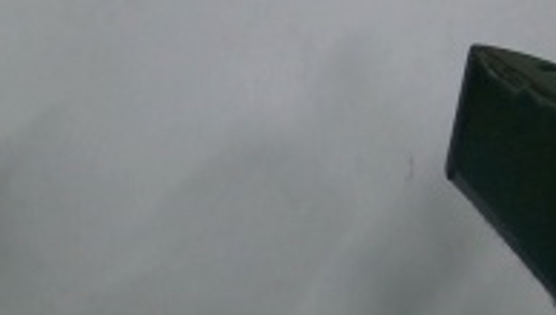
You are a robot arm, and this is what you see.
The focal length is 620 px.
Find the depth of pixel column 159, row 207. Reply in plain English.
Depth: 116 mm.
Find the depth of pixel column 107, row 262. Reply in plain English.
Depth: 110 mm.
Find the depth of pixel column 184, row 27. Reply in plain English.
Depth: 130 mm.
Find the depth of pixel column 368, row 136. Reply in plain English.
Depth: 132 mm.
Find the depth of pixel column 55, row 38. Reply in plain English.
Depth: 121 mm.
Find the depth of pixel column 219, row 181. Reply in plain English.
Depth: 121 mm.
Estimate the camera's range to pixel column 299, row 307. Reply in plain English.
About 117 mm.
